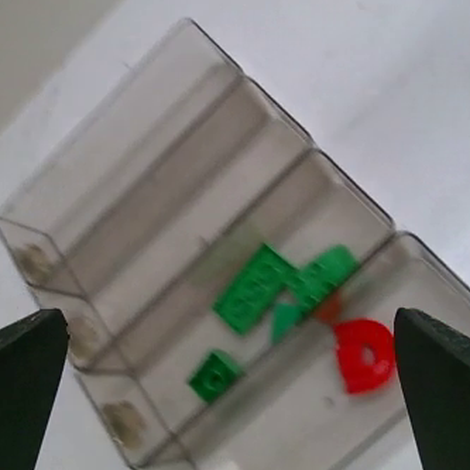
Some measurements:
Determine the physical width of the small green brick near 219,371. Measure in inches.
About 1.4 in.
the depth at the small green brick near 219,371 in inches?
The camera is 15.1 in from the small green brick near 219,371.
